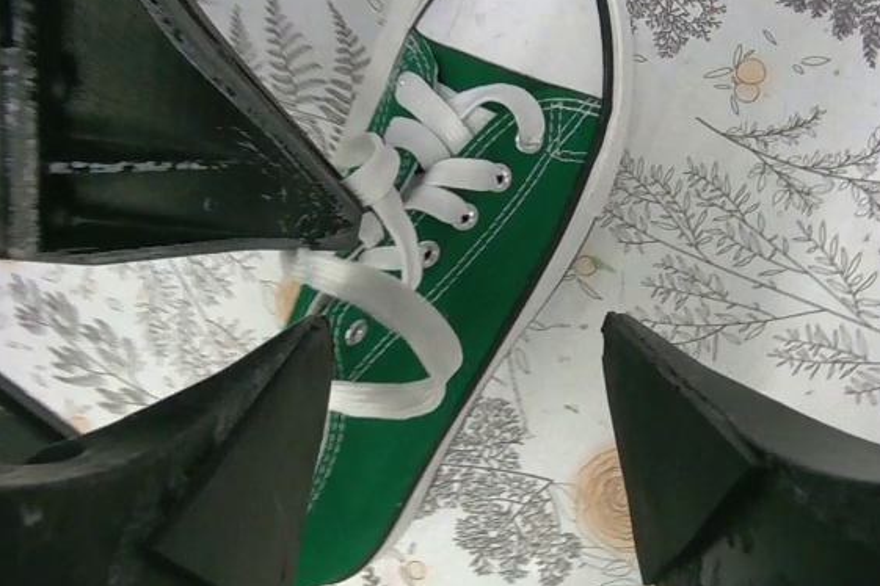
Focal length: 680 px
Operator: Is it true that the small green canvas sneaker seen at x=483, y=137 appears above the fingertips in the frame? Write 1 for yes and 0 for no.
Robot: 1
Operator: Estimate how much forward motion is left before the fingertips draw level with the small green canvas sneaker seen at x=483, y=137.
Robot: Roughly 92 millimetres
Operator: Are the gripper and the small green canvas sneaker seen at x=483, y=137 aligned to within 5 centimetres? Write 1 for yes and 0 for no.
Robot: 1
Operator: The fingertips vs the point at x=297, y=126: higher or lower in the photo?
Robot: Lower
